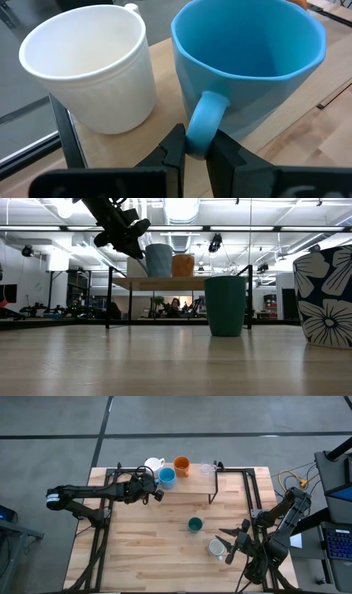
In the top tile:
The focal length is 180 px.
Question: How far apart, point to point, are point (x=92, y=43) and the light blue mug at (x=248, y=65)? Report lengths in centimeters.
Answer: approx. 15.0 centimeters

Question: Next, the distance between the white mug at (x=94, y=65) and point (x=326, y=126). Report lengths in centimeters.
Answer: approx. 46.3 centimeters

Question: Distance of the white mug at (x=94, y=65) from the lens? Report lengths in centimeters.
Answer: approx. 17.6 centimeters

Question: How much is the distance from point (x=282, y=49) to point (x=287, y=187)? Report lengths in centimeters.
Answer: approx. 12.5 centimeters

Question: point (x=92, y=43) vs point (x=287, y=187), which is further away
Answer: point (x=92, y=43)

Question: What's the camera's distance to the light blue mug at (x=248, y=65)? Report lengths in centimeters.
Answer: approx. 16.5 centimeters

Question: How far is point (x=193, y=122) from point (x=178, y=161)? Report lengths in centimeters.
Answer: approx. 2.8 centimeters

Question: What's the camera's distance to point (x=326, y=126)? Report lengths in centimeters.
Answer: approx. 38.0 centimeters

